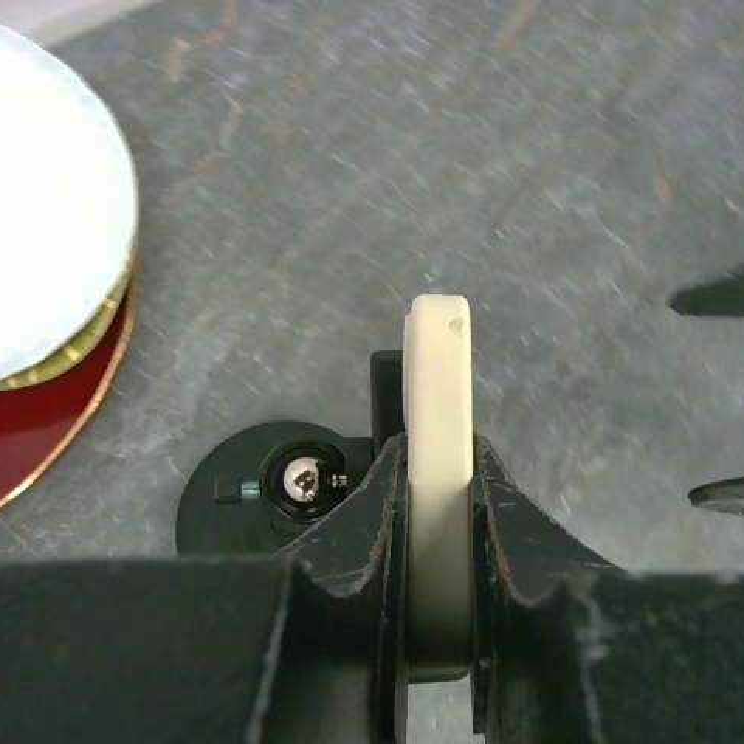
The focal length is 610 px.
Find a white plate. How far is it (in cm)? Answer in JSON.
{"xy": [41, 174], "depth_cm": 33.4}
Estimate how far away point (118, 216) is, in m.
0.325
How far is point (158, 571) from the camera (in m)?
0.034
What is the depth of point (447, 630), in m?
0.102
